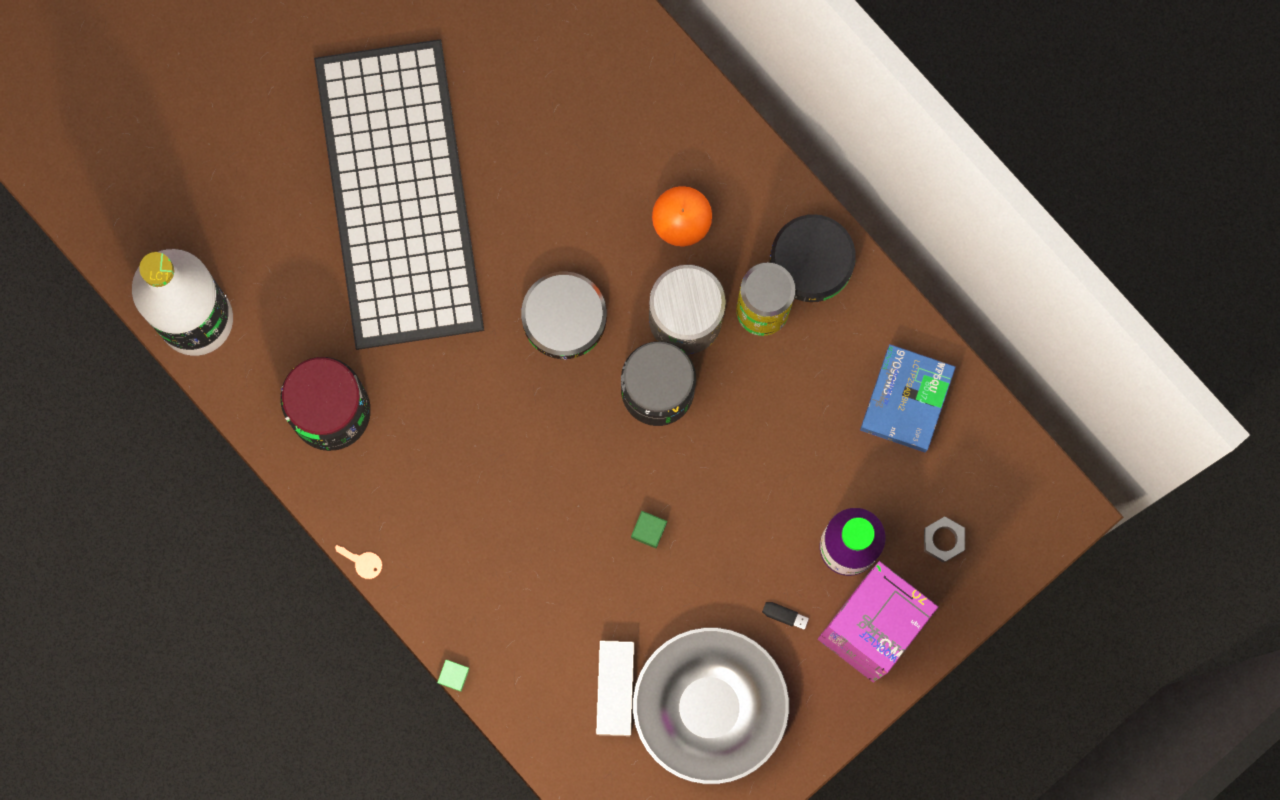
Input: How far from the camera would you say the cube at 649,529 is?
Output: around 3.45 meters
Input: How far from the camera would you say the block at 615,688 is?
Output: around 3.42 meters
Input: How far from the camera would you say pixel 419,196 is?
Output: around 3.51 meters
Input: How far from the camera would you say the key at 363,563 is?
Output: around 3.47 meters
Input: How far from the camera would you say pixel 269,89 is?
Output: around 3.54 meters
